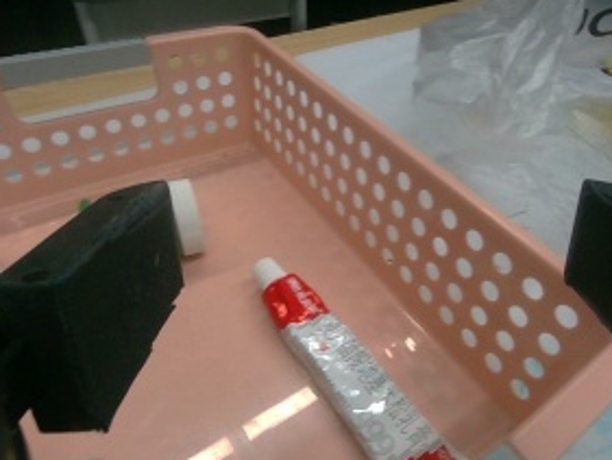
The z-distance from the camera to pixel x=184, y=75 is 306mm.
Pixel x=184, y=312 sits 241mm from the camera.
Of pixel x=81, y=164 and pixel x=512, y=400, the one with the larger depth is pixel x=81, y=164.
The estimated distance from pixel x=81, y=164 to pixel x=86, y=323 is 263mm.
Between pixel x=369, y=140 and pixel x=86, y=323, the one closer to the camera is pixel x=86, y=323.
The direct distance between pixel x=184, y=75 and pixel x=184, y=312 works out to 154mm.
In this image, the depth of pixel x=414, y=216 is roughly 213mm.
